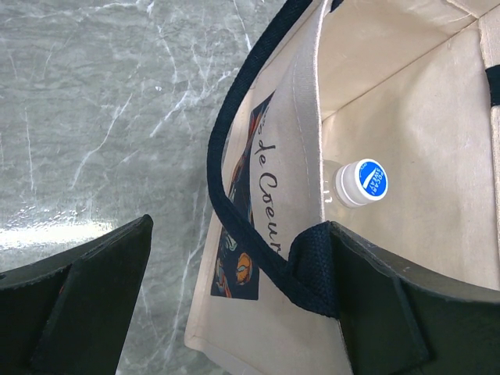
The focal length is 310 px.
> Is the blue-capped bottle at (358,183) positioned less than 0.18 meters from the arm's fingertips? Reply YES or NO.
YES.
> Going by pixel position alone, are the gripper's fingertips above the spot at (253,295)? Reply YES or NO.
YES.
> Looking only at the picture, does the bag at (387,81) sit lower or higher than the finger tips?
Higher.
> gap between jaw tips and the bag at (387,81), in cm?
29.9 centimeters.
